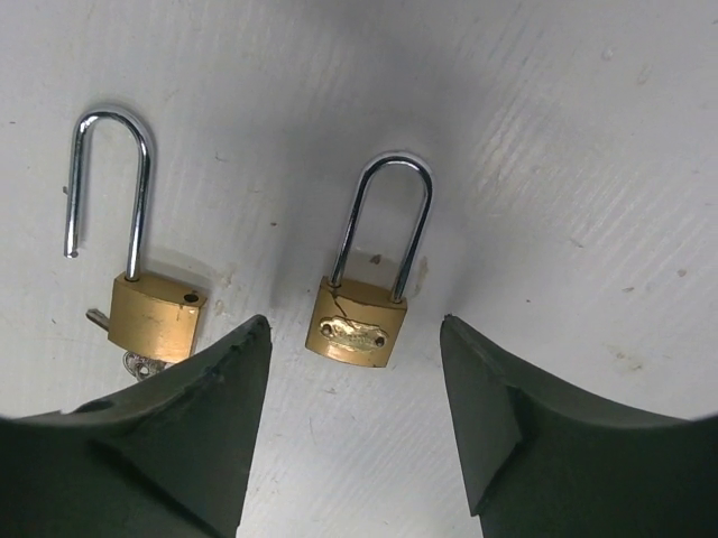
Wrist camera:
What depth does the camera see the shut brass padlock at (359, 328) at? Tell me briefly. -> Maybe 14.4cm.
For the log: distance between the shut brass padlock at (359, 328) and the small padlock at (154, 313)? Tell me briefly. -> About 6.8cm apart.
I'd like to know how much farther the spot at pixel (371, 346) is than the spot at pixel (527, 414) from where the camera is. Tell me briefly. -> About 7.4cm.
